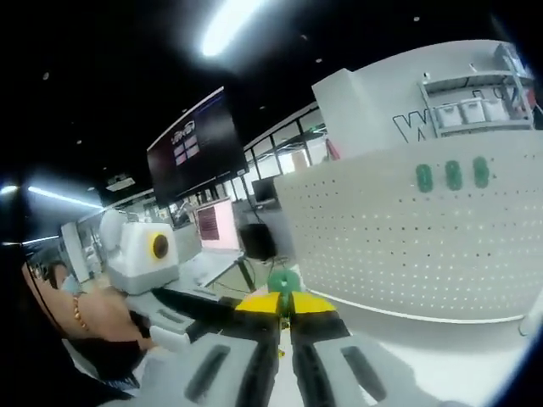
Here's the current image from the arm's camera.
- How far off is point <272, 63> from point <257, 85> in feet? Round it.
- roughly 2 feet
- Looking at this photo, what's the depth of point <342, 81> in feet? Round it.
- roughly 7 feet
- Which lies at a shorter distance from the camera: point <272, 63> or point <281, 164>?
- point <272, 63>
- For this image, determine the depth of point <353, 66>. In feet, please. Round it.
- roughly 7 feet
